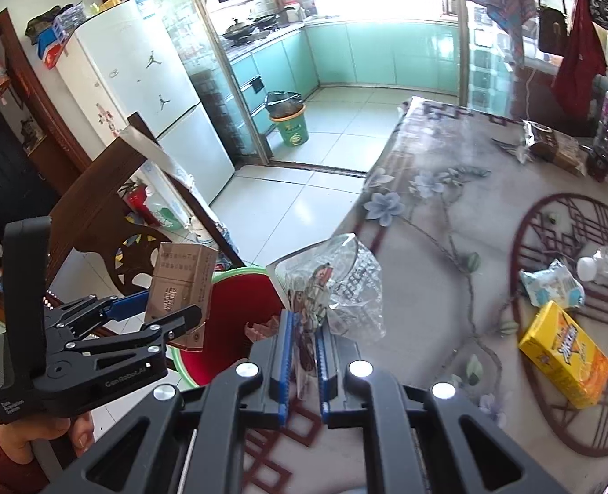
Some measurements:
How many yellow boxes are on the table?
One.
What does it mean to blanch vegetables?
Boil them briefly, then cool them in ice water.
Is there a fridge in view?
Yes, a white one.
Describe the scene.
Two black grippers are working beside a table in a home, one holding a clear plastic wrapper and the other a small brown box near a red-lined bin. The table has a flowered cover with a few packages on it. Behind it are a white fridge and a kitchen with pale green cabinets.
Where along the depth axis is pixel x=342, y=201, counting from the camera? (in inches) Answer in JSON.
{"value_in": 57.4}
